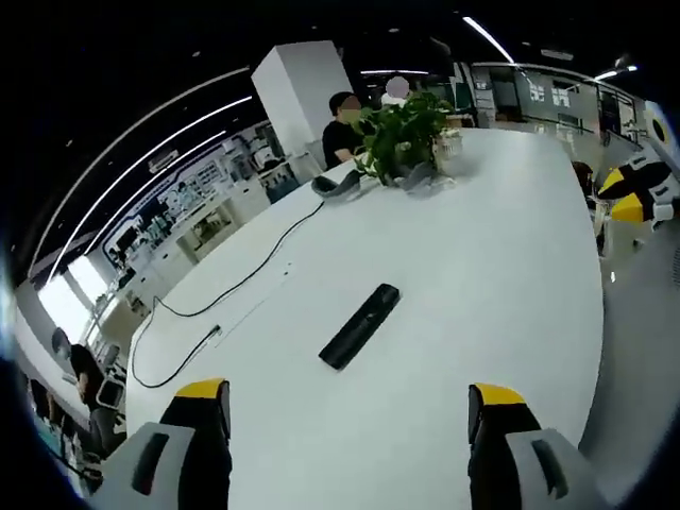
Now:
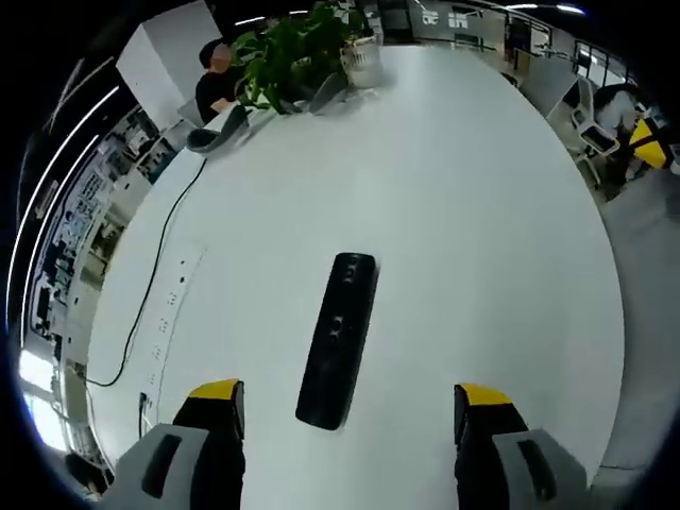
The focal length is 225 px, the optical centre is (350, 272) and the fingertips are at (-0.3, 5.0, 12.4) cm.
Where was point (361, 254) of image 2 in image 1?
[393, 287]
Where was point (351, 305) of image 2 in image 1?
[378, 310]
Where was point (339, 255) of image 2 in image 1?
[382, 284]
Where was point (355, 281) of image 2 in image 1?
[385, 299]
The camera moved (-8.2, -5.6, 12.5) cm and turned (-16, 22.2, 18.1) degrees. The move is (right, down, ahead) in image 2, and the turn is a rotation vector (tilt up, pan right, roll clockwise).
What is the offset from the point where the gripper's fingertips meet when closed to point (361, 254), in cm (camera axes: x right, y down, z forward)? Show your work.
Same point in image 1: (393, 287)
Lens distortion: small
With the camera's turn undone = (393, 287) rotated by (16, -22.2, -18.1) degrees = (298, 223)
Disparity in x = 298 − 361 = -63 px
Pixels from centre = 298 − 350 = -52 px
Depth = (focal length × move right − pixels from centre × move ahead) ÷ disparity = (225 × (-8.2) − (-52) × 12.5) ÷ (-63) = (-1845 − (-650)) ÷ (-63) = -1195 ÷ (-63) = 19.0 cm
Right of the camera = (x − centre x) × depth ÷ focal length = (361 − 350) × 19.0 ÷ 225 = 0.9 cm
Down from the camera = (y − centre y) × depth ÷ focal length = (254 − 272) × 19.0 ÷ 225 = -1.5 cm
From the fingertips = (right, down, depth) − fingertips = (0.9, -1.5, 19.0) − (-0.3, 5.0, 12.4) = (1.2, -6.5, 6.6) cm
Would the fingertips close on that exact spot? no
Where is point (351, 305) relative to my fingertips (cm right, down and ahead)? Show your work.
Same point in image 1: (378, 310)
Lens distortion: small
With the camera's turn undone = (378, 310) rotated by (16, -22.2, -18.1) degrees = (291, 250)
Disparity in x = 291 − 351 = -60 px
Pixels from centre = 291 − 350 = -59 px
Depth = (focal length × move right − pixels from centre × move ahead) ÷ disparity = (225 × (-8.2) − (-59) × 12.5) ÷ (-60) = (-1845 − (-737.5)) ÷ (-60) = -1107.5 ÷ (-60) = 18.5 cm
Right of the camera = (x − centre x) × depth ÷ focal length = (351 − 350) × 18.5 ÷ 225 = 0.1 cm
Down from the camera = (y − centre y) × depth ÷ focal length = (305 − 272) × 18.5 ÷ 225 = 2.7 cm
From the fingertips = (right, down, depth) − fingertips = (0.1, 2.7, 18.5) − (-0.3, 5.0, 12.4) = (0.4, -2.3, 6.1) cm
Would the fingertips close on that exact spot? no
